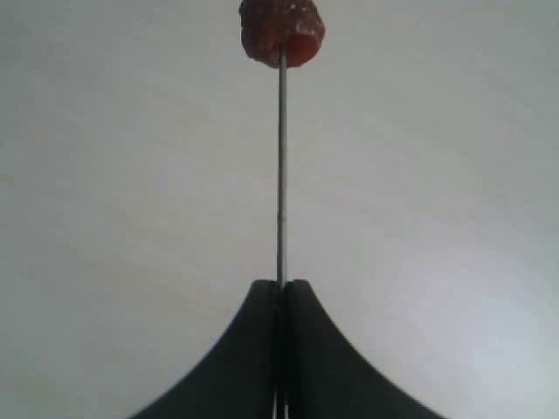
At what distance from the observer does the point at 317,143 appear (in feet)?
1.055

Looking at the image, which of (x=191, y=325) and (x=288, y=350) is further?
(x=191, y=325)

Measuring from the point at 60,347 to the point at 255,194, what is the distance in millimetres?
151

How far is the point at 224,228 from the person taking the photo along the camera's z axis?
0.963ft

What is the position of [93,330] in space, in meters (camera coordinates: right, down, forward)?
(-0.111, 0.083, 0.261)

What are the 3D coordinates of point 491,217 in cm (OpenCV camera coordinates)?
(17.8, 2.1, 36.4)

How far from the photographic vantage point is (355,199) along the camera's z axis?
0.328 m

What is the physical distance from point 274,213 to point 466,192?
16.7 cm

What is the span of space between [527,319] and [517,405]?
0.231 feet

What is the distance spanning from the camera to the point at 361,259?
0.325 meters

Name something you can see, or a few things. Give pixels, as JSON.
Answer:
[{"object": "metal skewer", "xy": [280, 175]}]

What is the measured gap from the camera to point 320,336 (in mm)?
86

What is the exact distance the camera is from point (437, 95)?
14.09 inches

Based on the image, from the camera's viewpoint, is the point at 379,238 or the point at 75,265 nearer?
the point at 75,265

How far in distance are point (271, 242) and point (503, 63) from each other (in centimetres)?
26.3

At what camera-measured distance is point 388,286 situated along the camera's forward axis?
0.330 m

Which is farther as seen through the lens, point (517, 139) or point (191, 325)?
point (517, 139)

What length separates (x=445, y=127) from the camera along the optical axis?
1.173 feet
